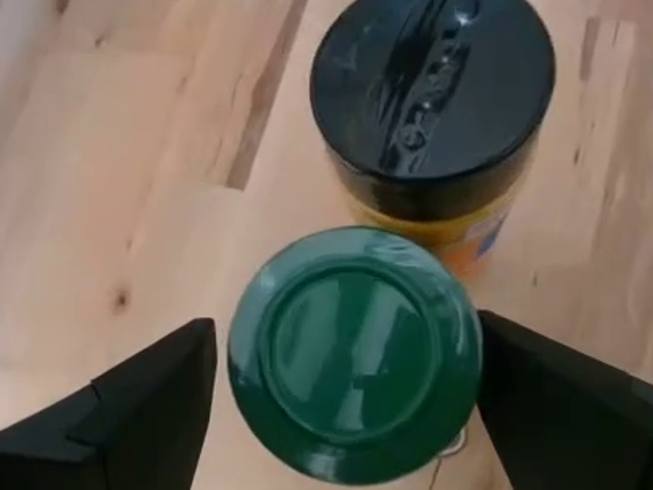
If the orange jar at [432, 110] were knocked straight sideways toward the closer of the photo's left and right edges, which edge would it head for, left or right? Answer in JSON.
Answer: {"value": "right"}
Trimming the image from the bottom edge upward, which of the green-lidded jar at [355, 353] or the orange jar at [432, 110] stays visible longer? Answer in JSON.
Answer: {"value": "the orange jar"}
